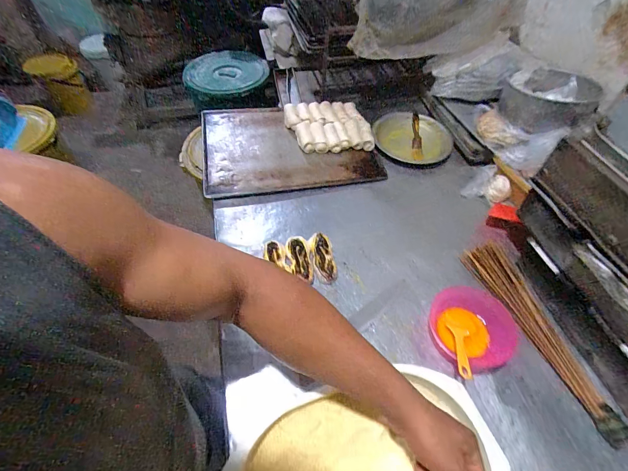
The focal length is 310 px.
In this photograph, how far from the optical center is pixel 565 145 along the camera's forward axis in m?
0.46

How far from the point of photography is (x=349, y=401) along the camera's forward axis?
476 mm

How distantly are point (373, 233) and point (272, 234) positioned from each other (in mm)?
227

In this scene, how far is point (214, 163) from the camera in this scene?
802mm

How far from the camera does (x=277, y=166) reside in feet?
2.63

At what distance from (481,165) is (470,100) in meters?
0.20

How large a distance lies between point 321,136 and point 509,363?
65.4 cm

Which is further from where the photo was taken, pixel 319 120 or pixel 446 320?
pixel 319 120

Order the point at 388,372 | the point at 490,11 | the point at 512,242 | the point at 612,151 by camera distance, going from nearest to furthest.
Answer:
the point at 388,372
the point at 612,151
the point at 512,242
the point at 490,11

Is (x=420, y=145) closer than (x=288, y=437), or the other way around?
(x=288, y=437)

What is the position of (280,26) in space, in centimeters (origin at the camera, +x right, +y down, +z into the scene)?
(-12.9, -80.5, 121.3)

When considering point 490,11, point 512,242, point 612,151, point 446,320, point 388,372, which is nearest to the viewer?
point 388,372

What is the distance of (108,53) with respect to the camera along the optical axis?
1911 millimetres

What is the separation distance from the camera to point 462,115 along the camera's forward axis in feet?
2.88

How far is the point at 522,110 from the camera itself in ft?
2.41

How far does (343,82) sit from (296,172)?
0.43 metres

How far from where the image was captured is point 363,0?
705mm

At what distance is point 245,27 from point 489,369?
1693 millimetres

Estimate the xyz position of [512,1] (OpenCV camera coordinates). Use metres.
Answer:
(0.497, -0.587, 0.790)

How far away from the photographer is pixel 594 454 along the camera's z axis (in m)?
0.47

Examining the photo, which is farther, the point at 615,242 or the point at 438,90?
the point at 438,90

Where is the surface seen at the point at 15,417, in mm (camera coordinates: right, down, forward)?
(-298, 182, 314)

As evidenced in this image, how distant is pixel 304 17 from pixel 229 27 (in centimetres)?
79.3
